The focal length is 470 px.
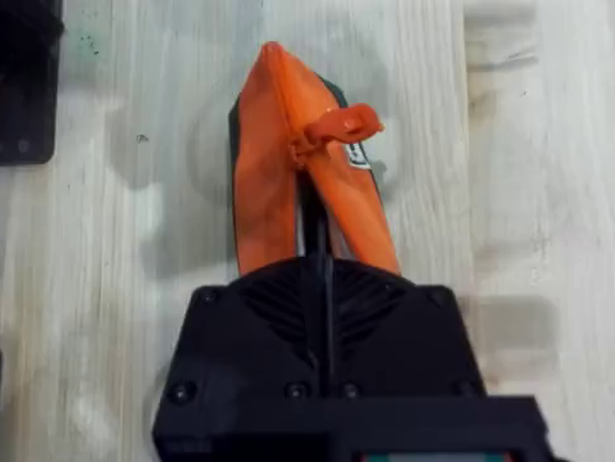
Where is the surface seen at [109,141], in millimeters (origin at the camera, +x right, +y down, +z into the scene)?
(-139, -63, 332)

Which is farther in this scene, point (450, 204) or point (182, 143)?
point (182, 143)

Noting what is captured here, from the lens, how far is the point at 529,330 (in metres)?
0.284

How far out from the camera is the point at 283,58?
0.755ft

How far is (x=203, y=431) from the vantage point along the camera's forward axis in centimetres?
11.2

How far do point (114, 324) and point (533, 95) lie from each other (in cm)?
31.4

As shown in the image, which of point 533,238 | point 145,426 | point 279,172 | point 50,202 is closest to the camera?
point 279,172

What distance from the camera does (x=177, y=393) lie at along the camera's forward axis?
0.123m

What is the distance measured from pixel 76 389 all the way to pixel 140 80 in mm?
216

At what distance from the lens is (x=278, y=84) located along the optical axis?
0.736 ft

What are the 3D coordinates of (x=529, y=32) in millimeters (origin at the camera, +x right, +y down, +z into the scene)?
(145, -130, 301)

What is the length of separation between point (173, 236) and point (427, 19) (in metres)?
0.224

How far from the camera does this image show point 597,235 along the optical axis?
0.284m

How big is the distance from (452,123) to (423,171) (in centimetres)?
3.7

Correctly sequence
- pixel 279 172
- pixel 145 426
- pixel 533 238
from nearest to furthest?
pixel 279 172
pixel 533 238
pixel 145 426

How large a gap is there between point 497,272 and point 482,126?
9.4cm

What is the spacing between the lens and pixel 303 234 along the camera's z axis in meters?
0.212

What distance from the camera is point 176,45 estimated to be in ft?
1.091

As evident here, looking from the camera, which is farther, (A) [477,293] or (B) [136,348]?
(B) [136,348]

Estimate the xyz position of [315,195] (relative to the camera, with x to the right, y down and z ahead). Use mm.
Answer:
(4, -16, 213)

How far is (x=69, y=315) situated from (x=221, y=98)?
18.0cm

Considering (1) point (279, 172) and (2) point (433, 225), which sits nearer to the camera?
(1) point (279, 172)

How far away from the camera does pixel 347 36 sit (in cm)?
31.7
